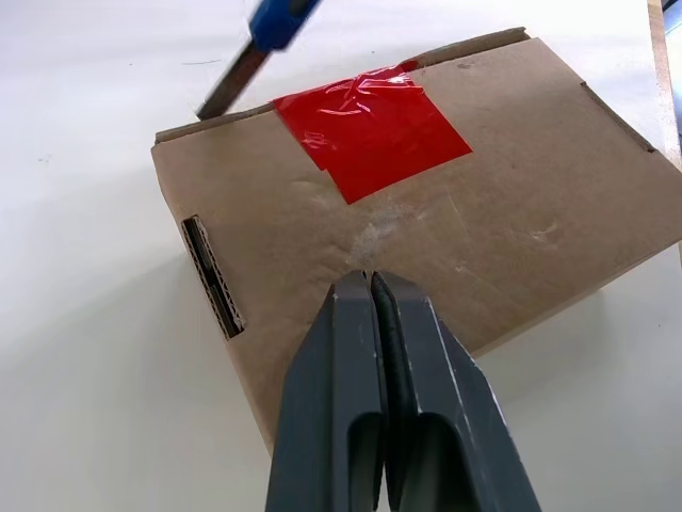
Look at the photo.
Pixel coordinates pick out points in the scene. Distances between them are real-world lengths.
Kindly provide the distance between pixel 52,169 and pixel 259,223.

0.135 metres.

How far is pixel 663,97 from me, looking through this camera?

0.236 metres.

What's the length of the vector from pixel 663,97 to pixel 152,301?

0.287 metres.

